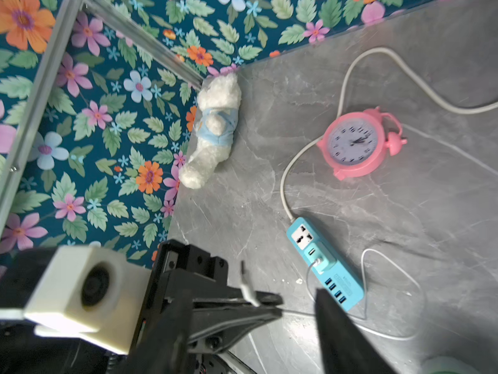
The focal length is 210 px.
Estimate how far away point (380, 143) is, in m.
0.35
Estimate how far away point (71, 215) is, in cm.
57.0
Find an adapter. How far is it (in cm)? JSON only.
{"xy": [335, 273], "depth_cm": 35.4}
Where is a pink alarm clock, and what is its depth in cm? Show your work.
Location: (353, 145)
Edge pixels: (328, 163), (394, 117)
Size in pixels = sqrt((394 - 328)^2 + (163 - 117)^2) = 80 px
Physical size: about 13.8 cm
Distance = focal length * physical size / size in pixels = 210 * 13.8 / 80 = 36.2 cm
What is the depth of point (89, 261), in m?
0.10
